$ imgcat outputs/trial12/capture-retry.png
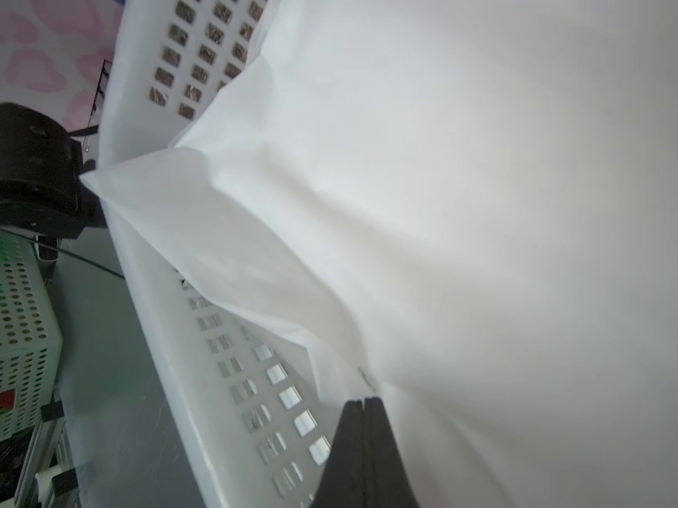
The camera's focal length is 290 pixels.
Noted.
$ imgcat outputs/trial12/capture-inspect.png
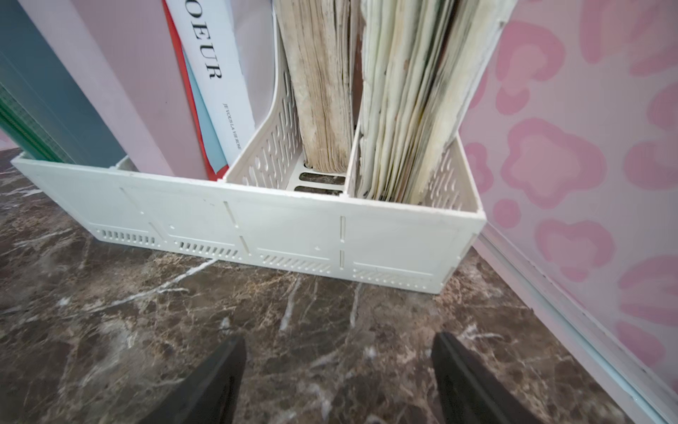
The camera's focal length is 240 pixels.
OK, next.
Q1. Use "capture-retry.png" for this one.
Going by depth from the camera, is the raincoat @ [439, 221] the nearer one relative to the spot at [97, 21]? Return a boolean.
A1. true

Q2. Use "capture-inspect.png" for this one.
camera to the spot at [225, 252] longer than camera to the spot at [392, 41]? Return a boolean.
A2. true

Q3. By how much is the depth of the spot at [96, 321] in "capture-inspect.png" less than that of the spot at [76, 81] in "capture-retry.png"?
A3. 11.8 inches

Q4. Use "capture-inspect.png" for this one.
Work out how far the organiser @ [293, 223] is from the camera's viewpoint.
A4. approximately 6.5 inches

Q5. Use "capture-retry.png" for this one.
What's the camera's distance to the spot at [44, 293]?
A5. approximately 21.1 inches

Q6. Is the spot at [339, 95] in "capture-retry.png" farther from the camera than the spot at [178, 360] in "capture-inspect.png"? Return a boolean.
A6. false

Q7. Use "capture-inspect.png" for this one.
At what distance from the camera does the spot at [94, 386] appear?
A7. approximately 6.3 inches

